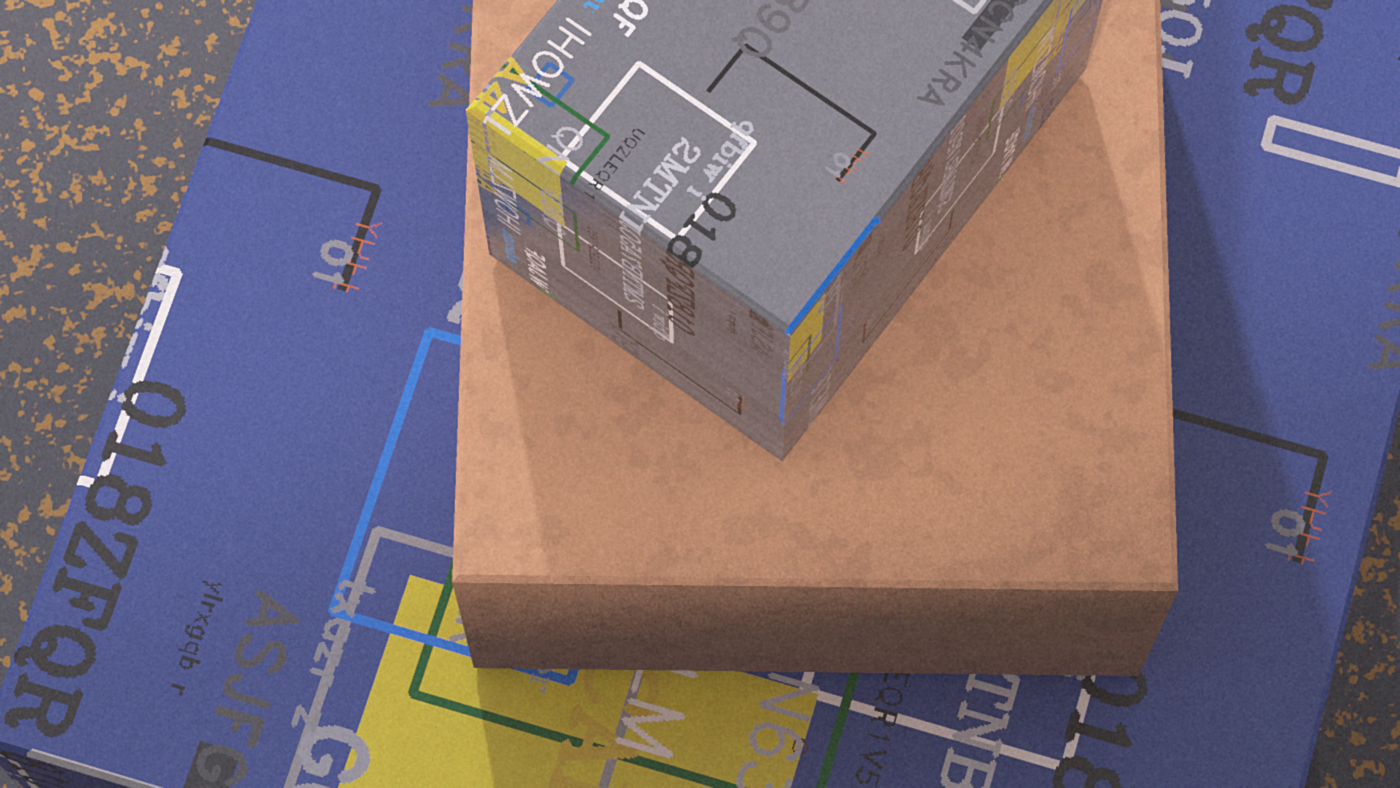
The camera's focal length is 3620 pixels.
The camera sees the spot at <1225, 229> at a depth of 49.7 cm.
The 3D distance between the spot at <68, 477> and the spot at <145, 645> comes to 15.1 cm.
The distance of the spot at <13, 619> from the spot at <186, 438> is about 14.0 cm.
In the depth comparison of the spot at <186, 438> and the spot at <68, 477>, the closer one is the spot at <186, 438>.
